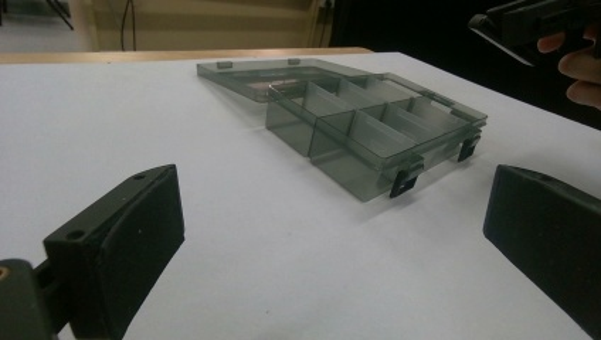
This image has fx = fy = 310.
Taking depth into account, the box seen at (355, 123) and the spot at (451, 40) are 1.07 m apart.
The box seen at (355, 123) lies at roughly 0.27 m from the camera.
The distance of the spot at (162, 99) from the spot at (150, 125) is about 0.05 m.
